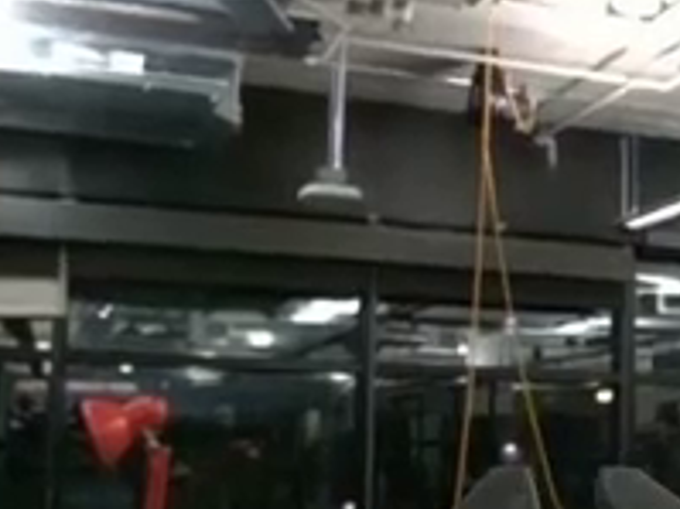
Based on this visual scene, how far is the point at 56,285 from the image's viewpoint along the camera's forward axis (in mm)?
4802

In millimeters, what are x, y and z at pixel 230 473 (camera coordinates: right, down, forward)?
(-442, 912, 4694)

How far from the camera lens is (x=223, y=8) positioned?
3.557 m

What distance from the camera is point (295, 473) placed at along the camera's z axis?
15.497ft

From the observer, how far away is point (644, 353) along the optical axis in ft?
16.586

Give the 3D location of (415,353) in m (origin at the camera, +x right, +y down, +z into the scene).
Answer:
(0.342, 0.439, 4.922)

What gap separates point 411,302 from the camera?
498.3 centimetres

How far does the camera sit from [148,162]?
497.4cm

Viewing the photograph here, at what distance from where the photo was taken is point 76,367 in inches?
186.28

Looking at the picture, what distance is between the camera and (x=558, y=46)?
420.9 centimetres

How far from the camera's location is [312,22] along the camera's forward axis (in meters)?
3.822

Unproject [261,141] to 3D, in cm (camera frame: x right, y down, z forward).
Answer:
(-33.0, -49.5, 508.0)
